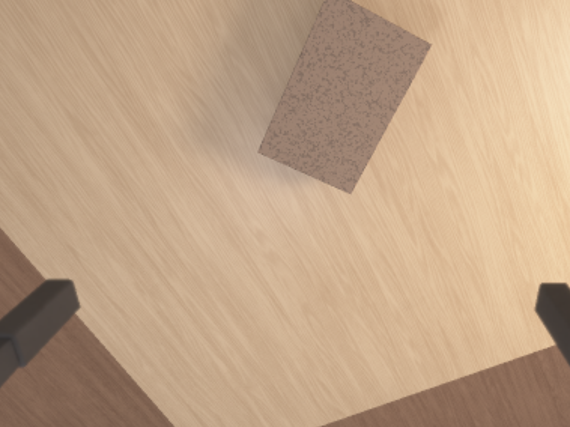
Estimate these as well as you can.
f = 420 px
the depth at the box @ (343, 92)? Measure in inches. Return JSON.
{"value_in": 14.0}
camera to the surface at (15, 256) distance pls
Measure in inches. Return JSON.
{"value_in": 58.1}
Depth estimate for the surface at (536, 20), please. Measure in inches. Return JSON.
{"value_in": 13.4}
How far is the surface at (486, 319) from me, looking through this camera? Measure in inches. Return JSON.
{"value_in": 19.5}
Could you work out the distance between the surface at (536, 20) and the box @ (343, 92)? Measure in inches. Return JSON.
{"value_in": 7.7}
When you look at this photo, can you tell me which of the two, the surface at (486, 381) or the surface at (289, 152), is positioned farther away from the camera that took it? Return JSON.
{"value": "surface at (486, 381)"}
